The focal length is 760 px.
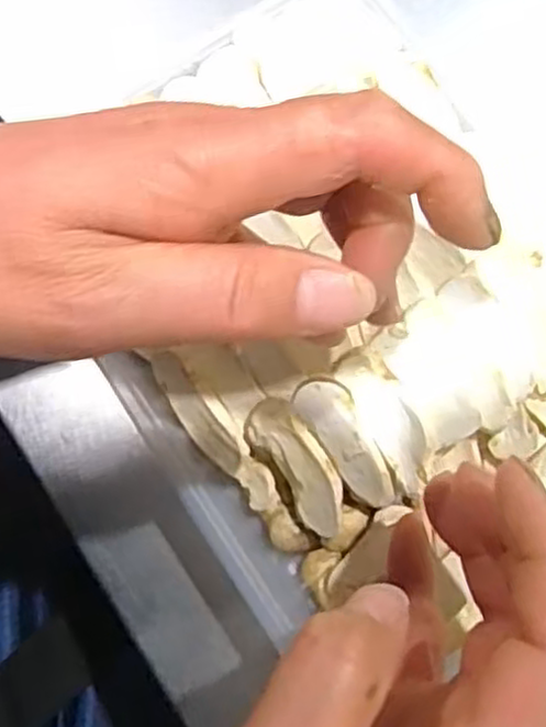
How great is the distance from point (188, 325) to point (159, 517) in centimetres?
14.0

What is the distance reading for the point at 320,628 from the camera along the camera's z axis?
183 millimetres

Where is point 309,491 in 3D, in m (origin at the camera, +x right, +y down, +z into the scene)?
(0.013, 0.040, 0.257)

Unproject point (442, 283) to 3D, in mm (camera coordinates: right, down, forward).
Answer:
(58, -28, 255)

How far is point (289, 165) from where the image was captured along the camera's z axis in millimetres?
157

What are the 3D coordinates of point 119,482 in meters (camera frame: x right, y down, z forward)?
(-0.053, 0.040, 0.286)

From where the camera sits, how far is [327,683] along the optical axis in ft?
0.579

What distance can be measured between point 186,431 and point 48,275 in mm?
121

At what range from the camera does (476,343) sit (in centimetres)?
25.0

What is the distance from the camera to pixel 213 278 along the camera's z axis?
159 mm

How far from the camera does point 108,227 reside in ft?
0.513

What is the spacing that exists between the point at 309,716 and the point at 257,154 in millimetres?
119

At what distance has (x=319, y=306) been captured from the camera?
0.553 feet

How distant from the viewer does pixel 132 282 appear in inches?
6.16

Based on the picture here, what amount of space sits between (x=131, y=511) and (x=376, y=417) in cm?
9.5

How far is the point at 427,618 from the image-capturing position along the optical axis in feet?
0.758

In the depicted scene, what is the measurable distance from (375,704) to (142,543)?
5.06 inches

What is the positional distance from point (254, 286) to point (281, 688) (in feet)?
0.286
